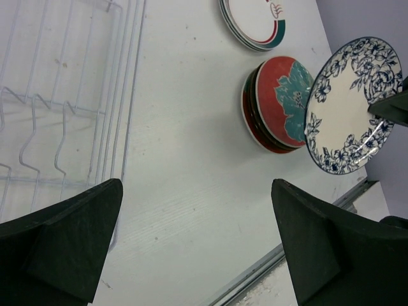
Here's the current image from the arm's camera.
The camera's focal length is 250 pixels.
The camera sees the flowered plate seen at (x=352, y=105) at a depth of 408mm.
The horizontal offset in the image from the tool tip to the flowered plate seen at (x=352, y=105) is 248mm right.
